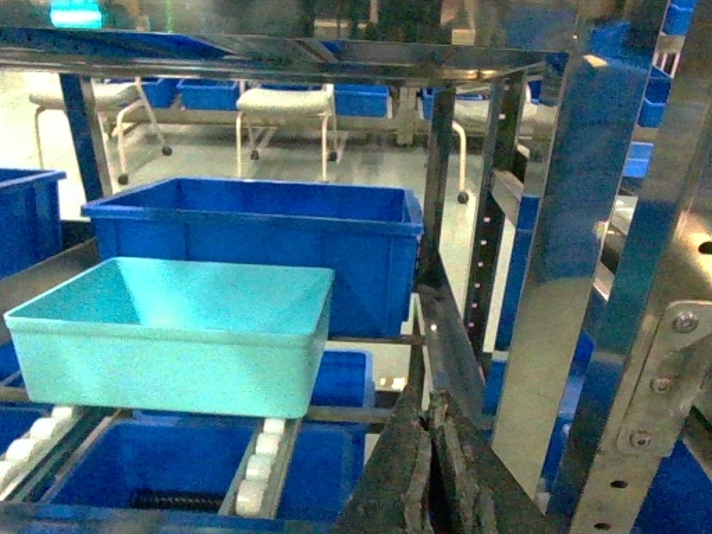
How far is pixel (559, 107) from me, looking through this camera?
10.2 inches.

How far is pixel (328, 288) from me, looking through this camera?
28.3 inches.

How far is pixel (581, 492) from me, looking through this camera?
16.1 inches.

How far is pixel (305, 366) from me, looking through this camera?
22.8 inches.

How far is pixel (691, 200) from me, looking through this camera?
11.6 inches.

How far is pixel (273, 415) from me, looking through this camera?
23.5 inches.

